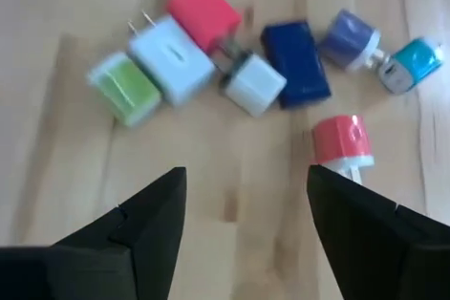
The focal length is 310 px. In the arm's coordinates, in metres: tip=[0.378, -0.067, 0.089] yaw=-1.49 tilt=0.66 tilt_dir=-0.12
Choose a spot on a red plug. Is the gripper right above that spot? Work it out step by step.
Red plug: at (341, 138)
Going straight down, the gripper lands at: (217, 200)
Gap right in the picture: about 0.075 m
Gap up in the picture: about 0.038 m
Picture right, in the arm's axes = (cos(yaw), sin(yaw)) = (cos(-1.49), sin(-1.49)) = (0.081, -0.997)
Picture up, in the arm's axes = (-sin(yaw), cos(yaw)) = (0.997, 0.081)
Move = gap right * picture right + gap up * picture up = 0.075 * (0.081, -0.997) + 0.038 * (0.997, 0.081) = (0.044, -0.072) m
New position = tip + move = (0.378, -0.067) + (0.044, -0.072) = (0.422, -0.139) m
Length of the move = sqrt(0.044^2 + (-0.072)^2) = 0.084 m
Lined up (within 0.02 m)? 0.084 >= 0.02, so no
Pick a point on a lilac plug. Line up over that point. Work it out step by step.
Lilac plug: at (351, 37)
Going straight down, the gripper lands at: (217, 200)
Gap right in the picture: about 0.090 m
Gap up in the picture: about 0.112 m
Picture right, in the arm's axes = (cos(yaw), sin(yaw)) = (cos(-1.49), sin(-1.49)) = (0.081, -0.997)
Picture up, in the arm's axes = (-sin(yaw), cos(yaw)) = (0.997, 0.081)
Move = gap right * picture right + gap up * picture up = 0.090 * (0.081, -0.997) + 0.112 * (0.997, 0.081) = (0.119, -0.081) m
New position = tip + move = (0.378, -0.067) + (0.119, -0.081) = (0.497, -0.148) m
Length of the move = sqrt(0.119^2 + (-0.081)^2) = 0.144 m
Lined up before moving (within 0.02 m)? 0.144 >= 0.02, so no
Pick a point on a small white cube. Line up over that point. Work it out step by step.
Small white cube: at (255, 86)
Going straight down, the gripper lands at: (217, 200)
Gap right in the picture: about 0.019 m
Gap up in the picture: about 0.069 m
Picture right, in the arm's axes = (cos(yaw), sin(yaw)) = (cos(-1.49), sin(-1.49)) = (0.081, -0.997)
Picture up, in the arm's axes = (-sin(yaw), cos(yaw)) = (0.997, 0.081)
Move = gap right * picture right + gap up * picture up = 0.019 * (0.081, -0.997) + 0.069 * (0.997, 0.081) = (0.070, -0.013) m
New position = tip + move = (0.378, -0.067) + (0.070, -0.013) = (0.448, -0.080) m
Length of the move = sqrt(0.070^2 + (-0.013)^2) = 0.071 m
Lined up before moving (within 0.02 m)? 0.071 >= 0.02, so no
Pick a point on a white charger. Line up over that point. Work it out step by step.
White charger: at (171, 56)
Going straight down, the gripper lands at: (217, 200)
Gap right in the picture: about -0.034 m
Gap up in the picture: about 0.086 m
Picture right, in the arm's axes = (cos(yaw), sin(yaw)) = (cos(-1.49), sin(-1.49)) = (0.081, -0.997)
Picture up, in the arm's axes = (-sin(yaw), cos(yaw)) = (0.997, 0.081)
Move = gap right * picture right + gap up * picture up = -0.034 * (0.081, -0.997) + 0.086 * (0.997, 0.081) = (0.083, 0.041) m
New position = tip + move = (0.378, -0.067) + (0.083, 0.041) = (0.461, -0.026) m
Length of the move = sqrt(0.083^2 + 0.041^2) = 0.093 m
Lined up before moving (within 0.02 m)? 0.093 >= 0.02, so no
